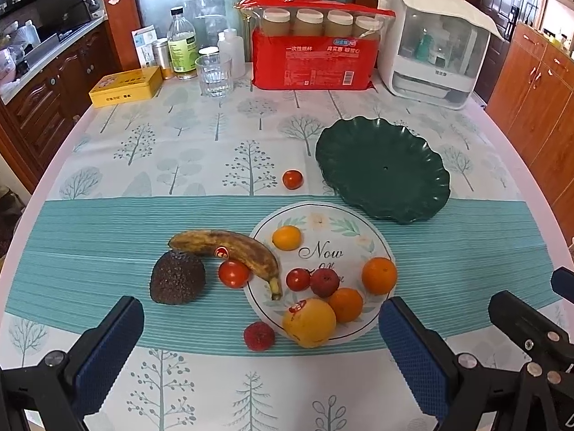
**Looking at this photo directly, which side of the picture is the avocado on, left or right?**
left

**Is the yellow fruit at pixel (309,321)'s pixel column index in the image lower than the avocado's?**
no

